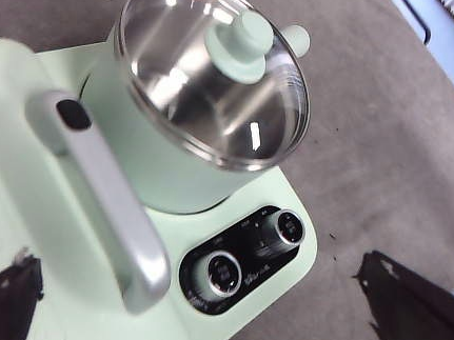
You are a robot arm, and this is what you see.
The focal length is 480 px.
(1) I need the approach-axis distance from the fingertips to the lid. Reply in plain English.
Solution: Around 233 millimetres to go.
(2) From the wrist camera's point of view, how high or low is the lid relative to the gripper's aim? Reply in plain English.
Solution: Jog 2 millimetres up.
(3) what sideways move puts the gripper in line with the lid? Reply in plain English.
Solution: 9 millimetres right, roughly.
